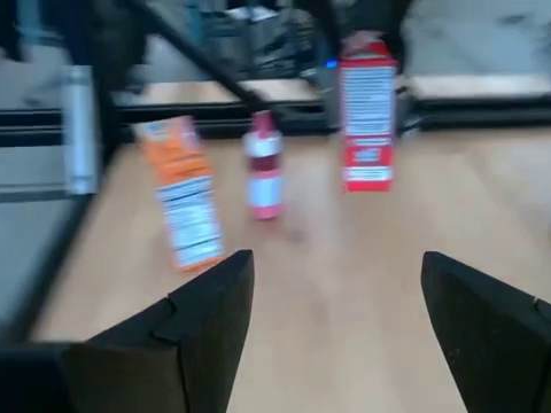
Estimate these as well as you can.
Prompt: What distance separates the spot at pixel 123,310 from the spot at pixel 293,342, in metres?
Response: 0.150 m

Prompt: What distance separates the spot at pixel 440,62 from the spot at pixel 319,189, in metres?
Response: 2.934 m

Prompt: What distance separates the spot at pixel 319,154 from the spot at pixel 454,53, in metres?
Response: 3.120 m

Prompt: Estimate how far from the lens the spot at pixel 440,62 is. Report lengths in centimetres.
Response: 284.6 cm

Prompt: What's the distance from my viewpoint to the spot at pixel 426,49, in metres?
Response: 3.028 m

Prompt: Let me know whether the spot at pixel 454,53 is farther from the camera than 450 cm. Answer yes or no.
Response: no

